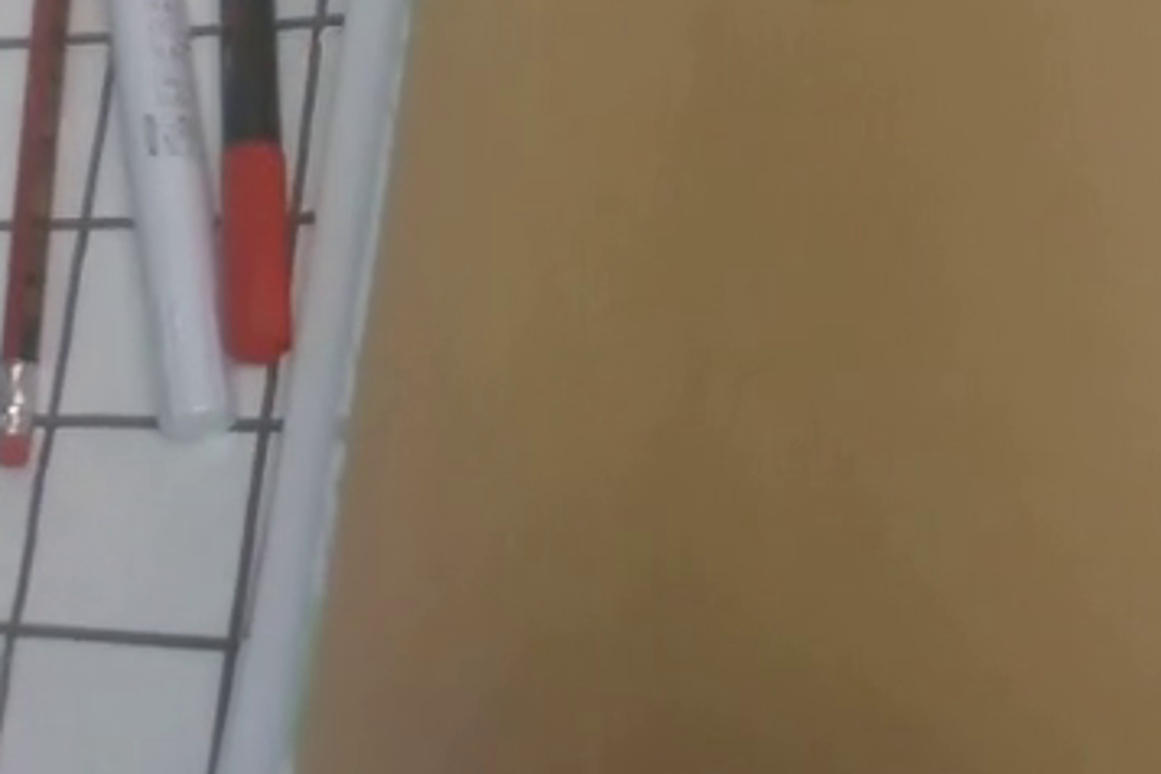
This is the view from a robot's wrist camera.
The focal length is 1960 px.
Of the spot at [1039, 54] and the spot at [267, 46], the spot at [267, 46] is lower.
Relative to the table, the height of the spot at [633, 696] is 2.5 centimetres.
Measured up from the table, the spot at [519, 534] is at 2.5 centimetres.
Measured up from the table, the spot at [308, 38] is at 0.0 centimetres.
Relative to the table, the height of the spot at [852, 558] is 2.6 centimetres.
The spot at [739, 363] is 2.6 centimetres above the table.
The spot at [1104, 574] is 2.5 centimetres above the table.
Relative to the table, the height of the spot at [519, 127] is 2.6 centimetres.
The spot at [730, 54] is 2.7 centimetres above the table.
